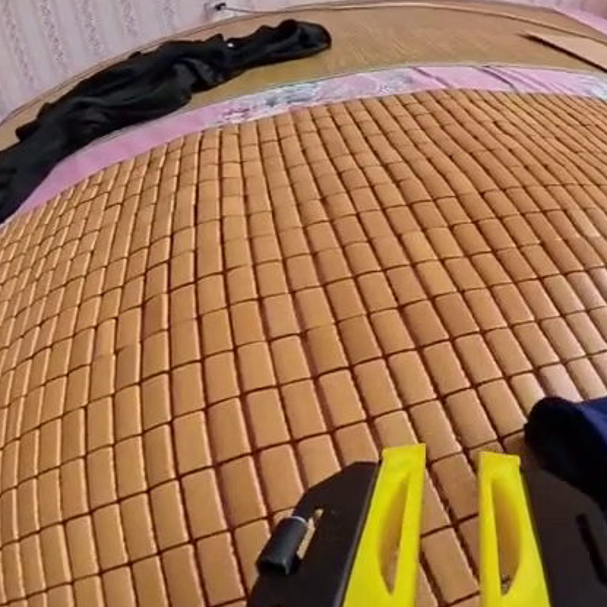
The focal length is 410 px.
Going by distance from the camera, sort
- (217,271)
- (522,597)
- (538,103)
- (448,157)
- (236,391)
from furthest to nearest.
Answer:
(538,103) > (448,157) > (217,271) > (236,391) > (522,597)

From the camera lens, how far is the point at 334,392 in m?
0.251

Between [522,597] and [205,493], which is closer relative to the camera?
[522,597]

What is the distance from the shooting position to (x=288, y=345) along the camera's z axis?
0.925 ft

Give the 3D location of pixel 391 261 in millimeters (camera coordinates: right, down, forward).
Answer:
(66, -34, 322)

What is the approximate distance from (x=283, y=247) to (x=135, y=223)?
185 millimetres

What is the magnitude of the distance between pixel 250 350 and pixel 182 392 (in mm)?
53

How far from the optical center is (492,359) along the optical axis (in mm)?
247

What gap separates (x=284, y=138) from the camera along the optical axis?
1.669ft

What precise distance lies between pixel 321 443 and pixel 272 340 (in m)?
0.086

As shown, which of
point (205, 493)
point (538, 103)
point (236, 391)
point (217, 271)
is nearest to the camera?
point (205, 493)

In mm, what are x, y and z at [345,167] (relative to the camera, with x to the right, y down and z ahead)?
(36, -141, 433)

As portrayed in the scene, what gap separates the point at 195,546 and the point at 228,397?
3.65 inches

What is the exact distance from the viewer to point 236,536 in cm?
20.2

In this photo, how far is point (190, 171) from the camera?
480 millimetres

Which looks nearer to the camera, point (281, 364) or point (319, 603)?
point (319, 603)

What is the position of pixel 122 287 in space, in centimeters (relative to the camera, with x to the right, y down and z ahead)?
(-16.2, -2.3, 37.2)

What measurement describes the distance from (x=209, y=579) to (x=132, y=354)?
6.88 inches

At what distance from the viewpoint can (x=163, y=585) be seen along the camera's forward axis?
19.3 cm

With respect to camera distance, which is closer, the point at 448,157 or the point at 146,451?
the point at 146,451

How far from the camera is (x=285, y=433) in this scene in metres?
0.238

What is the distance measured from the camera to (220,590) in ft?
0.602
